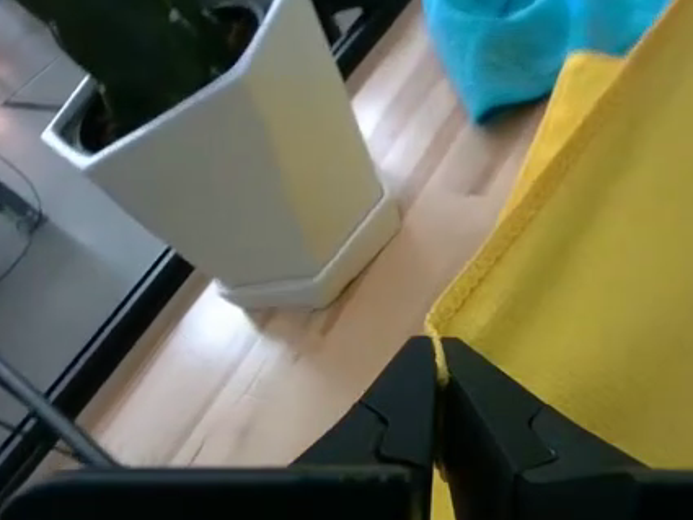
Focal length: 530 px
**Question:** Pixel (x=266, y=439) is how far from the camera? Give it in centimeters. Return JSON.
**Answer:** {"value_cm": 26.9}

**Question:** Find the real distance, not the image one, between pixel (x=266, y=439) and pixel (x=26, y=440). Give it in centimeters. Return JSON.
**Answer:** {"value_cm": 16.3}

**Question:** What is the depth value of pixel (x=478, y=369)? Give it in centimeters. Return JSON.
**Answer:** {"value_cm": 8.6}

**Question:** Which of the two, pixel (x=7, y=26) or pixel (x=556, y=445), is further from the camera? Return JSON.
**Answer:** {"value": "pixel (x=7, y=26)"}

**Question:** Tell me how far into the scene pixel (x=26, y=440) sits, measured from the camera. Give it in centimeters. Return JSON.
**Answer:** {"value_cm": 33.0}

